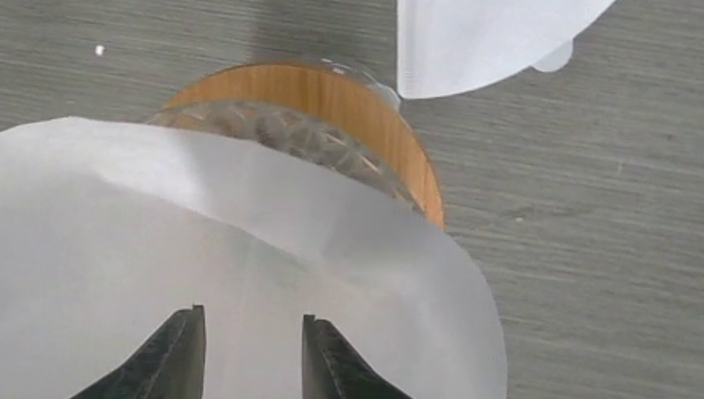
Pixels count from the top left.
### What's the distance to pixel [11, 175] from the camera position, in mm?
118

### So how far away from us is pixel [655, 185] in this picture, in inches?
13.5

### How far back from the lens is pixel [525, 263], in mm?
356

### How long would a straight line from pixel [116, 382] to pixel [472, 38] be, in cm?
26.6

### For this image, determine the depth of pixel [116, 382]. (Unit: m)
0.097

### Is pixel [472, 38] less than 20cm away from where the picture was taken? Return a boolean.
False

